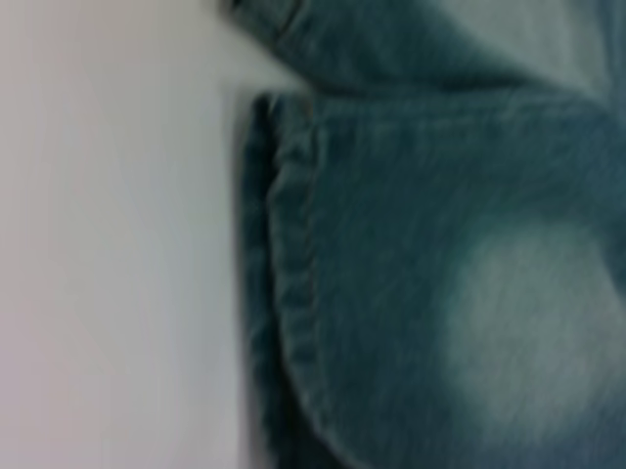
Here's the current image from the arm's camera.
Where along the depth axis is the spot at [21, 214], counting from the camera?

Maybe 14.1 centimeters.

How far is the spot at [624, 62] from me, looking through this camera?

Somewhere near 38.3 centimeters.

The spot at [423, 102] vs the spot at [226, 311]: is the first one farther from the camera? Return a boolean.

True

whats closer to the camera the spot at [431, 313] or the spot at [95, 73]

Going with the spot at [95, 73].

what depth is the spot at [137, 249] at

15.9 centimeters or so.

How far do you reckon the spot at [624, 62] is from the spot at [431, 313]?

Straight line: 25.6 centimeters.

